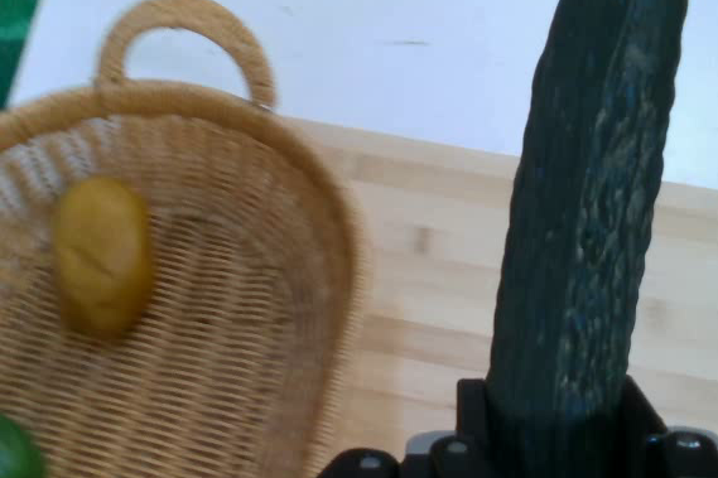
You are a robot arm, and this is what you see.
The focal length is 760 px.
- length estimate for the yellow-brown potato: 0.090 metres
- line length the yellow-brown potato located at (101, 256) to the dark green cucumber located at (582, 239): 0.322 metres
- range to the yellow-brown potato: 0.408 metres
